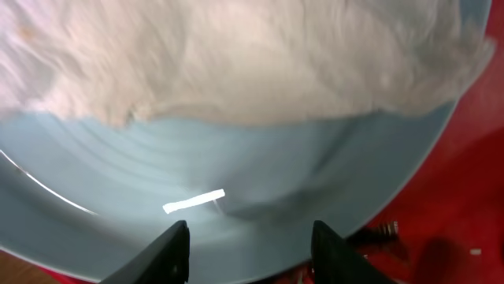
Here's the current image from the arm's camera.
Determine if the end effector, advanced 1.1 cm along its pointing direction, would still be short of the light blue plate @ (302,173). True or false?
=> true
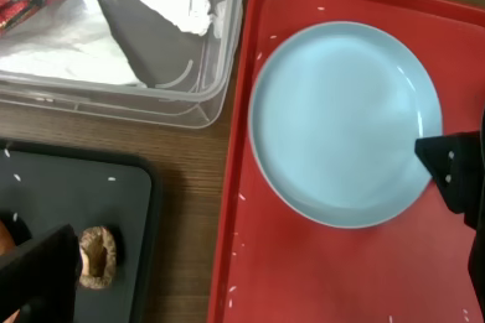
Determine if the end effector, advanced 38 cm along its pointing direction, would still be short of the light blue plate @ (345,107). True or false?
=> false
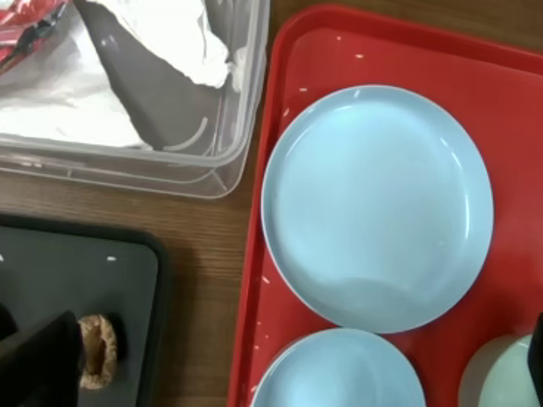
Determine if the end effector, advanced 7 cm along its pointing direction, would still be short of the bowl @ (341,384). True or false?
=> true
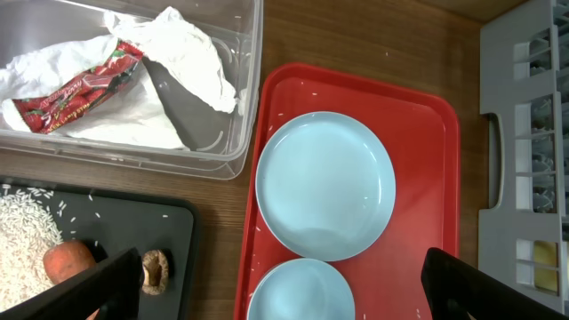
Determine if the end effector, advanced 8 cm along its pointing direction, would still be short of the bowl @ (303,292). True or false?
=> true
